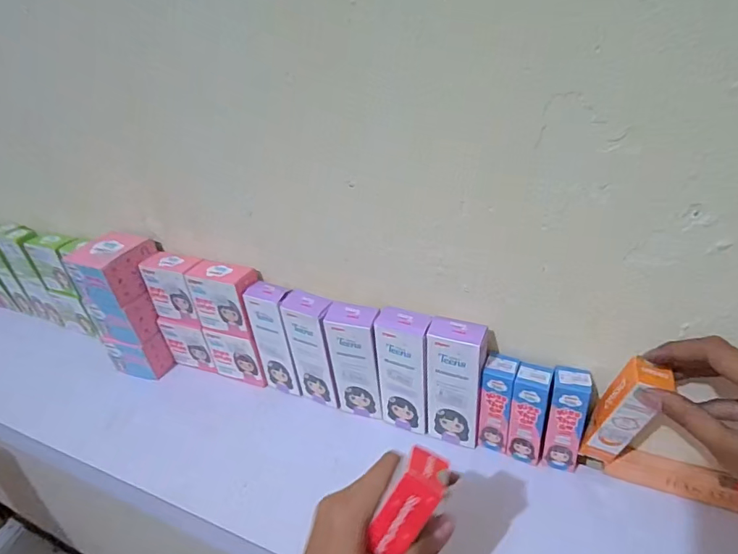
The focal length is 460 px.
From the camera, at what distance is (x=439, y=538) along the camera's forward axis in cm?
24.6

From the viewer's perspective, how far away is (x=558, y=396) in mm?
328

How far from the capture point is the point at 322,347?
0.39m

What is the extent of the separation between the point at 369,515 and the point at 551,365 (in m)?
0.18

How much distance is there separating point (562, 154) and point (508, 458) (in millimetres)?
239

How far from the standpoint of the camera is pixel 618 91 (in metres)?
0.24

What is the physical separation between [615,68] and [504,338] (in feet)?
0.64

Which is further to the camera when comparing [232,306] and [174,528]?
[174,528]

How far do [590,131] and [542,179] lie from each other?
0.04m

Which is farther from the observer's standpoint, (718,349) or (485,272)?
(485,272)

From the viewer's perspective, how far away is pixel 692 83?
0.763 feet

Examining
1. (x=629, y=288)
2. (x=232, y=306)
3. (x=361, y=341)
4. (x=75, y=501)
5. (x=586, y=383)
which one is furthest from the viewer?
(x=75, y=501)

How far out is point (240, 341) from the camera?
0.44 metres

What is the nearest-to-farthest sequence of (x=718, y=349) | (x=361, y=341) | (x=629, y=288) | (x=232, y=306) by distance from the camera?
(x=718, y=349)
(x=629, y=288)
(x=361, y=341)
(x=232, y=306)

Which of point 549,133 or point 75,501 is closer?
point 549,133

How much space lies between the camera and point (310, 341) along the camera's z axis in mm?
396

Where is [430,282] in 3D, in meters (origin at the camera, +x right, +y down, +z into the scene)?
(0.047, 0.004, 0.352)

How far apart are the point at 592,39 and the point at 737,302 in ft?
0.57

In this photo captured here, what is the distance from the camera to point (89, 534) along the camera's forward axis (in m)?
1.29

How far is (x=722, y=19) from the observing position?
21.6 cm

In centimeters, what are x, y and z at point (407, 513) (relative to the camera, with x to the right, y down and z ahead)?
(1.9, 12.0, 23.3)

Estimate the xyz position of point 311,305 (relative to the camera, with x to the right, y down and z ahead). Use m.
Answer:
(-0.048, 0.024, 0.384)

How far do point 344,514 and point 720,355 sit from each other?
8.58 inches
